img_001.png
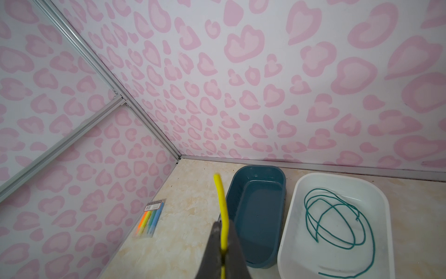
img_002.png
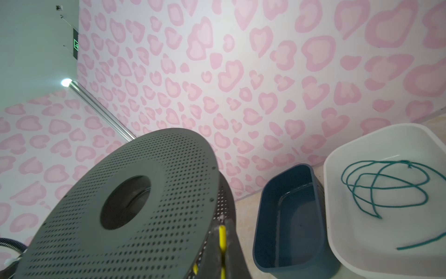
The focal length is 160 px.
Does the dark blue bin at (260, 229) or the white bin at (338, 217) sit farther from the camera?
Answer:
The dark blue bin is more distant.
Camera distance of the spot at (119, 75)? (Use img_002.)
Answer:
26.2 in from the camera.
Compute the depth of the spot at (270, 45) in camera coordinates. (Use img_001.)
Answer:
That's 13.2 in.
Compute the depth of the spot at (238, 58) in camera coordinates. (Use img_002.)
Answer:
I'd estimate 17.6 in.
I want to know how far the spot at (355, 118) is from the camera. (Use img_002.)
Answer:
It's roughly 15.8 in from the lens.
